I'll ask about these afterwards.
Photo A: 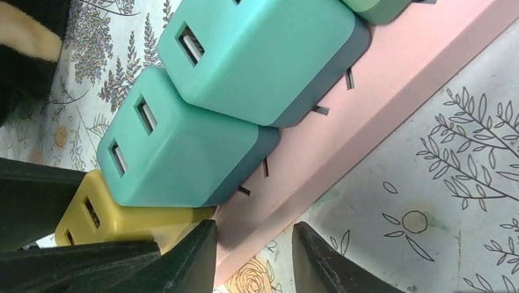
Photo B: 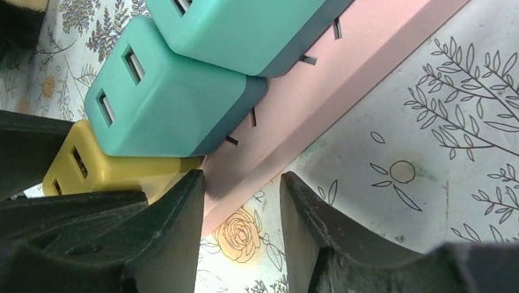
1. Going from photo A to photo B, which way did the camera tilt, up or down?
Down
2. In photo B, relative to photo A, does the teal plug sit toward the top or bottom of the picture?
Top
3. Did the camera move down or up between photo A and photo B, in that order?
Down
